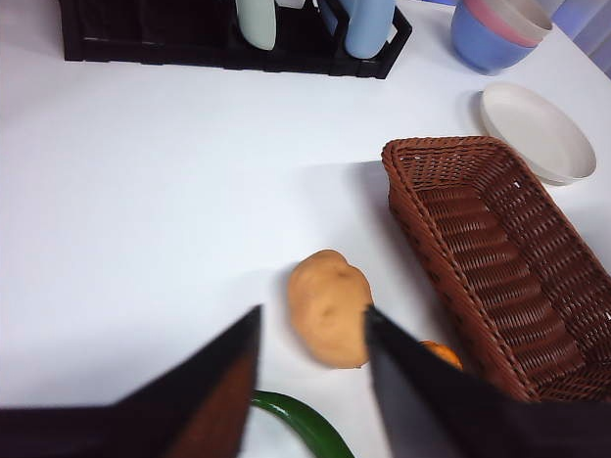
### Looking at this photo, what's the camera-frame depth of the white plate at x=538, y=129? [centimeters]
Approx. 69 centimeters

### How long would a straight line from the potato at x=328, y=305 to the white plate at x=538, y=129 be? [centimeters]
Approx. 55 centimeters

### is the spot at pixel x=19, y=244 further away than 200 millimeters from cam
Yep

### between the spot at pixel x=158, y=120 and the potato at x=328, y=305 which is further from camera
The spot at pixel x=158, y=120

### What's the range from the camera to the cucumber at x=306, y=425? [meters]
Approx. 0.31 meters

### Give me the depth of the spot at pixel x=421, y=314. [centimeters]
Approx. 41 centimeters

